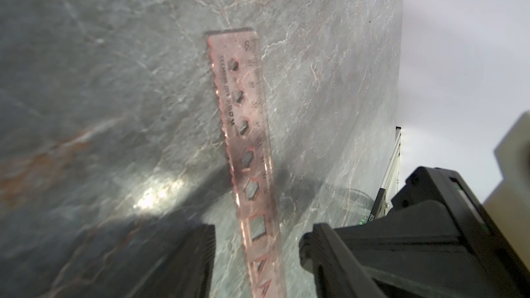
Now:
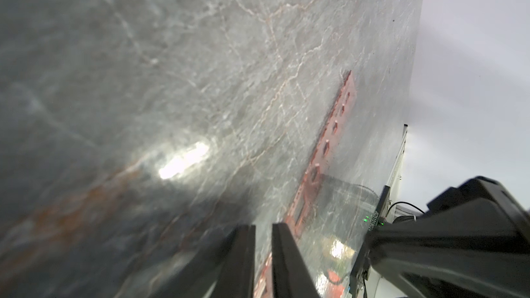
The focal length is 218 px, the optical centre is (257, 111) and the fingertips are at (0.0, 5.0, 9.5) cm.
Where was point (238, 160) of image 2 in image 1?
[198, 144]
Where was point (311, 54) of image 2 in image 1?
[275, 47]
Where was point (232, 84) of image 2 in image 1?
[186, 68]
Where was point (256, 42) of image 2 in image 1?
[211, 31]
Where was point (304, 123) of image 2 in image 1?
[273, 113]
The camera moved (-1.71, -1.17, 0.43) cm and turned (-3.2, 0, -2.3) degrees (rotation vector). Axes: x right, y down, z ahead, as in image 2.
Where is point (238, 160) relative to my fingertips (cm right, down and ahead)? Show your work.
Match in image 1: (198, 144)
Lens distortion: small
Without the rotation = (198, 144) rotated by (3.2, 0, 2.3) degrees = (197, 129)
Shift in x = 197 - 238 = -41 px
Pixels from centre = 197 - 257 = -60 px
Depth = (focal length * move right - pixels from centre * move ahead) / shift = (218 * (-1.71) - (-60) * 0.43) / (-41) = (-372.78 - (-25.8)) / (-41) = -346.98 / (-41) = 8.5 cm
Right of the camera = (x - centre x) * depth / focal length = (238 - 257) * 8.5 / 218 = -0.7 cm
Down from the camera = (y - centre y) * depth / focal length = (160 - 111) * 8.5 / 218 = 1.9 cm
From the fingertips = (right, down, depth) - fingertips = (-0.7, 1.9, 8.5) - (0.0, 5.0, 9.5) = (-0.7, -3.1, -1.0) cm
Is that point where the fingertips would close? no
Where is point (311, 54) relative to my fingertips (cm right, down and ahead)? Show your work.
Match in image 1: (275, 47)
Lens distortion: small
Without the rotation = (275, 47) rotated by (3.2, 0, 2.3) degrees = (278, 34)
Shift in x = 278 - 311 = -33 px
Pixels from centre = 278 - 257 = 21 px
Depth = (focal length * move right - pixels from centre * move ahead) / shift = (218 * (-1.71) - 21 * 0.43) / (-33) = (-372.78 - 9.03) / (-33) = -381.81 / (-33) = 11.6 cm
Right of the camera = (x - centre x) * depth / focal length = (311 - 257) * 11.6 / 218 = 2.9 cm
Down from the camera = (y - centre y) * depth / focal length = (54 - 111) * 11.6 / 218 = -3.0 cm
From the fingertips = (right, down, depth) - fingertips = (2.9, -3.0, 11.6) - (0.0, 5.0, 9.5) = (2.9, -8.0, 2.1) cm
Is that point where the fingertips would close? no
